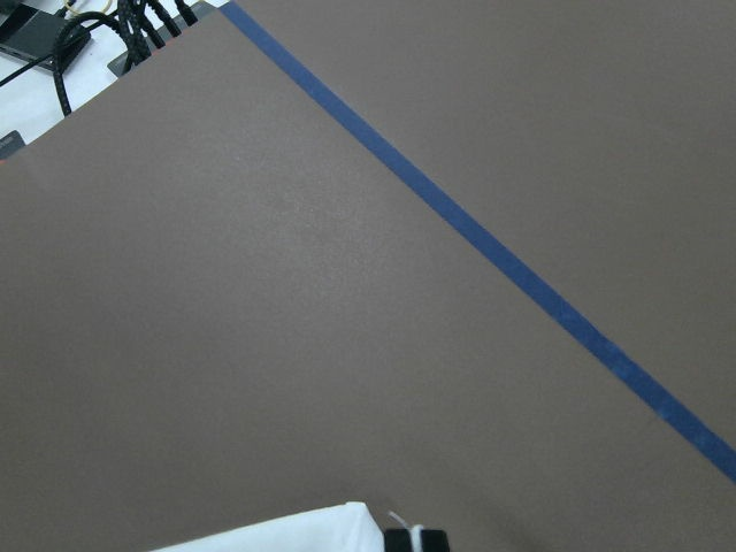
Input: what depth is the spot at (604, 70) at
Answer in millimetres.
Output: roughly 276 mm
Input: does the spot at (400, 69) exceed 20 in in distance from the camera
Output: nope
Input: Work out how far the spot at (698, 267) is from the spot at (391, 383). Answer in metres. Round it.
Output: roughly 0.14 m
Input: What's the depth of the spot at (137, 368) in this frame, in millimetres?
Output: roughly 237 mm
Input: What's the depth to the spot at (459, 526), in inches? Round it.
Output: roughly 8 in
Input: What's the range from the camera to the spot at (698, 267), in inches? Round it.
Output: roughly 9 in
